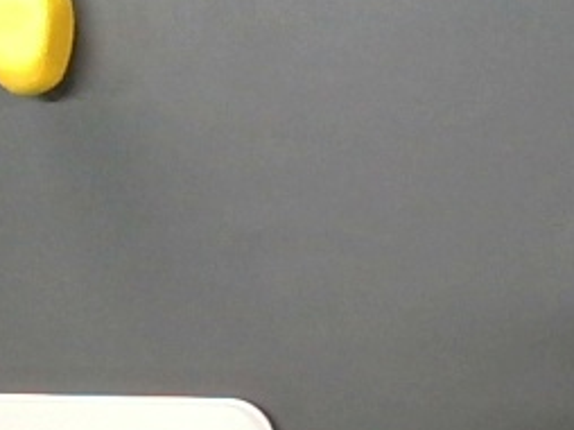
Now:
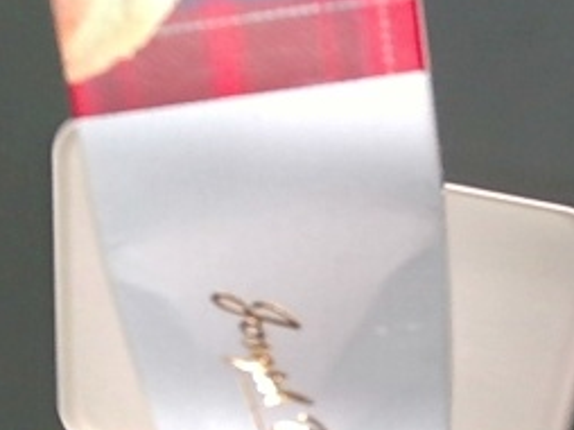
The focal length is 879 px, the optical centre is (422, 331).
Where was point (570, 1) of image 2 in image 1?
[182, 239]
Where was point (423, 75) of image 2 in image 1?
moved
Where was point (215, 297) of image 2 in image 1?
out of view
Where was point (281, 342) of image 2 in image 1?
out of view
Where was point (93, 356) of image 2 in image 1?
out of view
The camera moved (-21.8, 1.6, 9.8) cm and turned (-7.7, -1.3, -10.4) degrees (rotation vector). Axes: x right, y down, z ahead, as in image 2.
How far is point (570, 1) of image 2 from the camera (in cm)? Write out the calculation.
In image 1: (182, 239)
Lens distortion: small
Without the rotation = (182, 239) rotated by (7.7, 1.3, 10.4) degrees = (229, 77)
Shift in x = 229 - 570 = -341 px
Pixels from centre = 229 - 422 = -193 px
Depth = (focal length * move right - pixels from centre * move ahead) / shift = (879 * (-21.8) - (-193) * 9.8) / (-341) = (-19162.2 - (-1891.4)) / (-341) = -17270.8 / (-341) = 50.6 cm
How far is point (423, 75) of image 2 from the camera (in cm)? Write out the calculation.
In image 1: it moved, so can't triangulate
Depth ~ 9.5 cm
